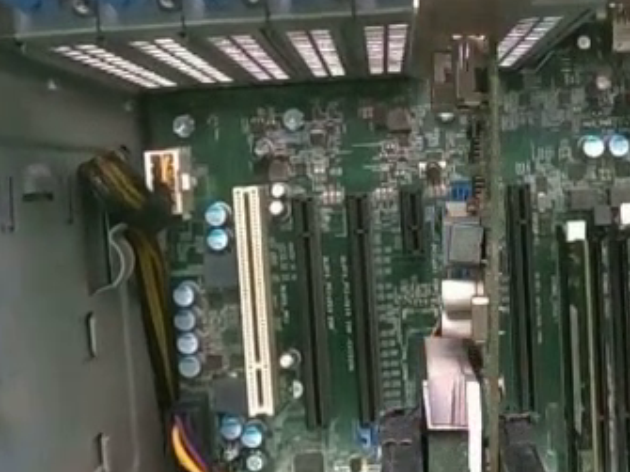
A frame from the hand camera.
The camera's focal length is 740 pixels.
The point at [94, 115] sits 251 millimetres from the camera.
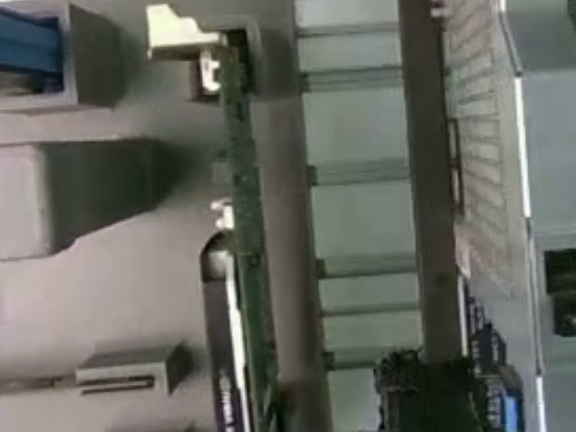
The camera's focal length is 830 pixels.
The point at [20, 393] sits 343 millimetres from the camera.
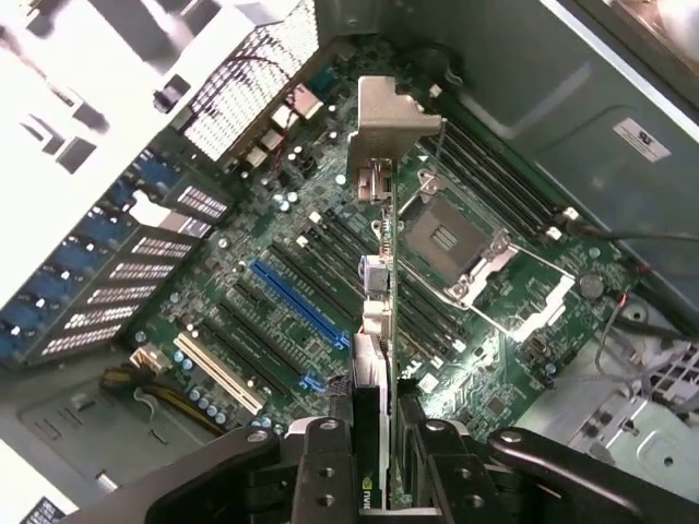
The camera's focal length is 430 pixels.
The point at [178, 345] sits 329 millimetres from the camera.
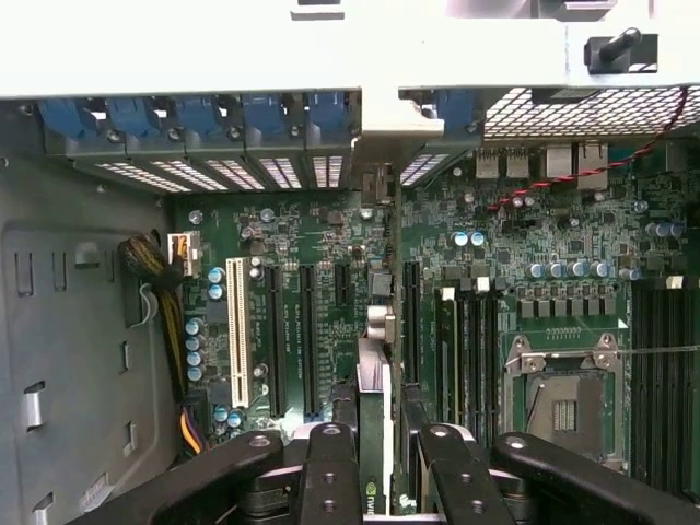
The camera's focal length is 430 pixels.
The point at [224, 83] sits 105 millimetres from the camera.
